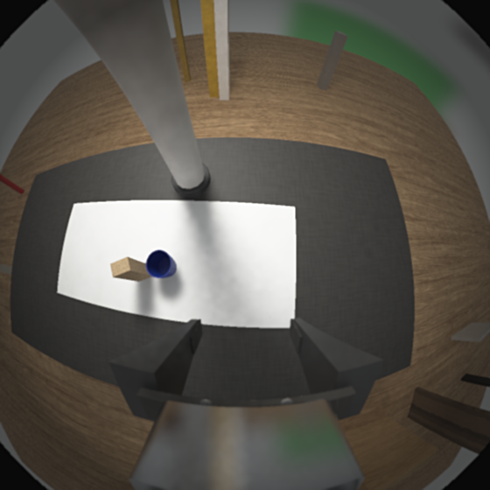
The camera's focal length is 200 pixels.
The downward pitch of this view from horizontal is 76°.
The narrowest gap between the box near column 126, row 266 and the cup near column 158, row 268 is 0.9 centimeters.
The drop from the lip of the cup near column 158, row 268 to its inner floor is 4.8 centimeters.
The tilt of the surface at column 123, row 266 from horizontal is 1°.
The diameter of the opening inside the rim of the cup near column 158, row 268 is 5.0 centimeters.
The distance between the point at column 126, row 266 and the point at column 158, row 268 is 9.8 centimeters.
